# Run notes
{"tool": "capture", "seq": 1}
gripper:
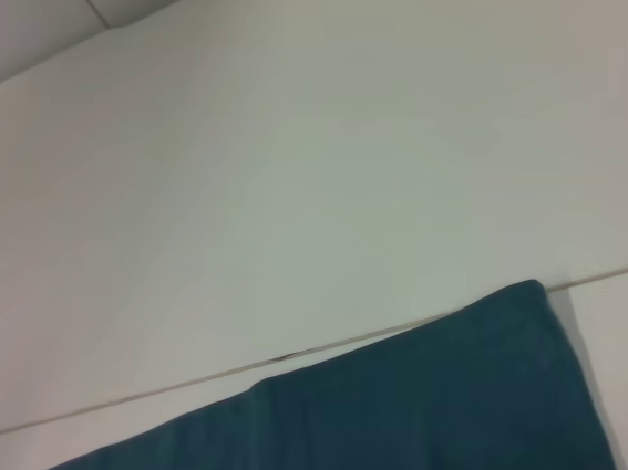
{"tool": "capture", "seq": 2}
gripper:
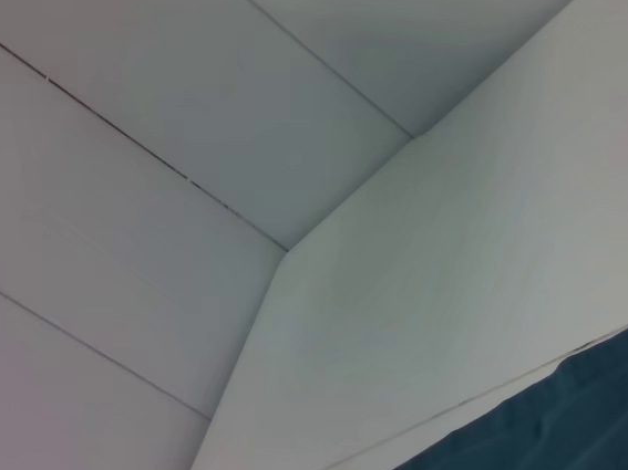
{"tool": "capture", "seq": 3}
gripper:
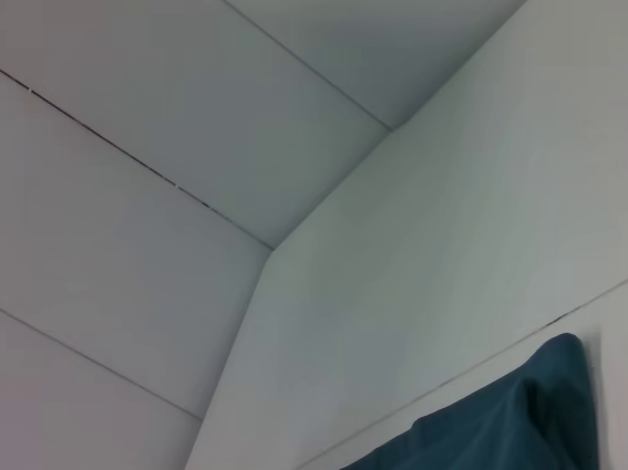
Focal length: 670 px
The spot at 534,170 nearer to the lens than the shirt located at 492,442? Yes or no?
no
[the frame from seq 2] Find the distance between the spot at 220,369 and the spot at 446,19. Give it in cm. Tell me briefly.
roughly 69.2 cm
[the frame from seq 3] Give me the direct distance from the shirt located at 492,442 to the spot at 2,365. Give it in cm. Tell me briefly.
roughly 79.4 cm
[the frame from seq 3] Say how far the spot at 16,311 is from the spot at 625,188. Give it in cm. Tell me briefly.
Around 89.3 cm, point to point.
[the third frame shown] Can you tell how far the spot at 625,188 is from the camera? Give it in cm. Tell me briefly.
Roughly 47.7 cm from the viewpoint.
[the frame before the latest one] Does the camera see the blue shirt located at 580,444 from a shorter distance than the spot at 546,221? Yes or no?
yes
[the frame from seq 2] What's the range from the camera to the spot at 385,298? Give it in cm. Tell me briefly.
It's roughly 79.2 cm from the lens.
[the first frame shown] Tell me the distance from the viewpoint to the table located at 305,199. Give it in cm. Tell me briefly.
The camera is 47.2 cm from the table located at 305,199.
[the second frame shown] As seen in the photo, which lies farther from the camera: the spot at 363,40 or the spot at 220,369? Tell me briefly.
Looks like the spot at 220,369.
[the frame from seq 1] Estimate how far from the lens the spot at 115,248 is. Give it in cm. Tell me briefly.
54.7 cm.
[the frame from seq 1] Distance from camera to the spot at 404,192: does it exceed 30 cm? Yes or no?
yes
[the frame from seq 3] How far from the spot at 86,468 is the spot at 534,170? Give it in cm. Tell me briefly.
The distance is about 76.3 cm.
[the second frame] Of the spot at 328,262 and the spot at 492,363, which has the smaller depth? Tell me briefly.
The spot at 492,363 sits closer.
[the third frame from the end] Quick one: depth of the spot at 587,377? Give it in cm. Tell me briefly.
The spot at 587,377 sits about 29.0 cm away.
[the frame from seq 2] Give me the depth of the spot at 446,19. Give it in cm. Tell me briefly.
The camera is 96.8 cm from the spot at 446,19.
